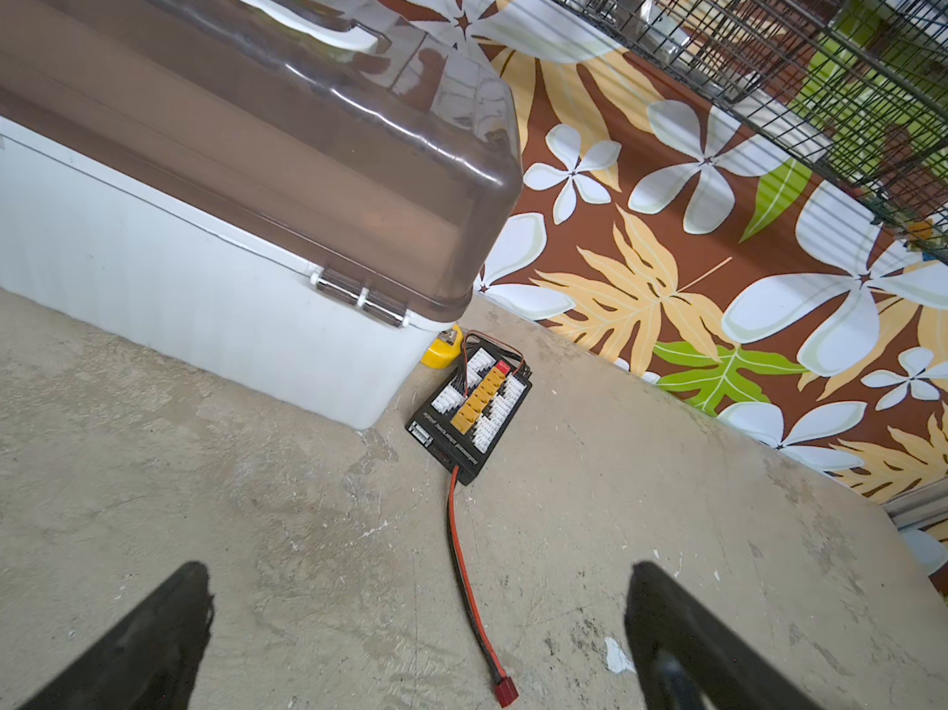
Is the red plug at (505, 691) on the left or right of the gripper as seen in the photo?
right
How far in the gripper's pointing direction does the red plug at (505, 691) lie beyond the fingertips? Use mm. No need to be exact. Leave out the unit.
87
vertical offset of the red plug at (505, 691) from the tool axis in the end effector's frame? Use mm. No need to be exact.
208 down
